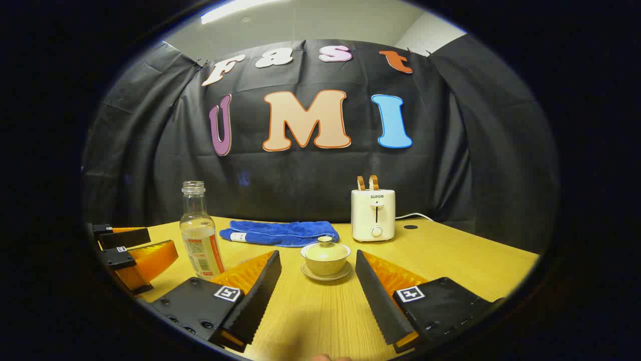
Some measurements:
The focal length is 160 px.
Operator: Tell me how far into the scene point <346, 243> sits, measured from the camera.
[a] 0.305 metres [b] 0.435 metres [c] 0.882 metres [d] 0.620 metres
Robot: b
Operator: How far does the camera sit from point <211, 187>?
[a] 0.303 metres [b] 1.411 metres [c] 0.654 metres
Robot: c
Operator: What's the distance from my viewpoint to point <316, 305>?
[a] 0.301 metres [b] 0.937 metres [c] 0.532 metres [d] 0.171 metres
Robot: d
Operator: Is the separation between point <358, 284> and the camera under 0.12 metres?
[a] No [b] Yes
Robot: a
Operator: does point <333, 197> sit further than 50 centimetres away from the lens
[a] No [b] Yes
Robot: b
